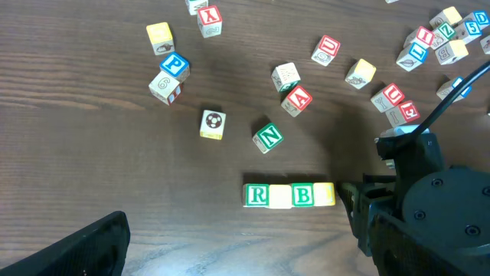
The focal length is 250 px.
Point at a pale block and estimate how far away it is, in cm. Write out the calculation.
Pixel: (210, 20)
Edge pixels: (198, 24), (222, 18)
Size in the image = √((222 − 198)² + (24 − 18)²) = 25 px
True size ≈ 3.5 cm
Distance from the camera = focal length × true size / size in the image = 250 × 3.5 / 25 = 35.0 cm
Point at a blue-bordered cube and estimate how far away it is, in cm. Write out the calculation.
Pixel: (174, 65)
Edge pixels: (170, 75), (183, 57)
Size in the image = √((183 − 170)² + (75 − 57)²) = 22 px
True size ≈ 3.1 cm
Distance from the camera = focal length × true size / size in the image = 250 × 3.1 / 22 = 35.2 cm
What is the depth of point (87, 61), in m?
0.352
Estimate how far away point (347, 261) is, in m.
0.343
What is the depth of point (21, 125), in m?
0.319
